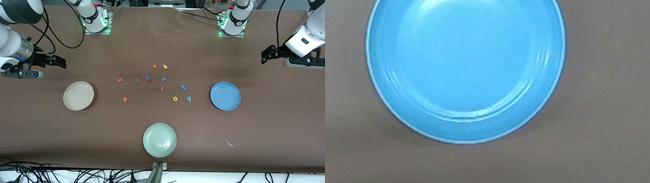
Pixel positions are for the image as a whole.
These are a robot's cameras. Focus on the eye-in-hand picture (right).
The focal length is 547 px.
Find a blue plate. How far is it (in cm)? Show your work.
Location: (466, 42)
Edges: (366, 44), (566, 44)
Span in pixels = 566 - 366 = 200 px
Real span ≈ 19.8 cm
Distance = focal length * real span / span in pixels = 547 * 19.8 / 200 = 54.2 cm
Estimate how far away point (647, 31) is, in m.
0.56
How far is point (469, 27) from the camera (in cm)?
55.5
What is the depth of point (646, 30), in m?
0.56
